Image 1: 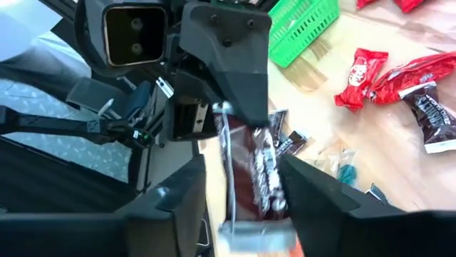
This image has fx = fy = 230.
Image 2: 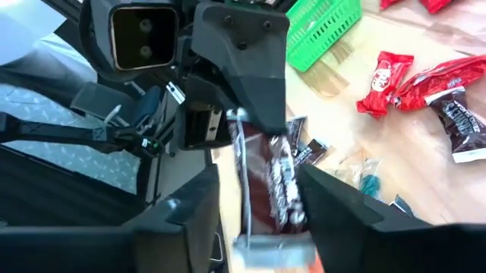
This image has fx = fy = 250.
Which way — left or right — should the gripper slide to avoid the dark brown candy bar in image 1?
left
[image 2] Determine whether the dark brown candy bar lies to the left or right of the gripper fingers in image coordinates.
right
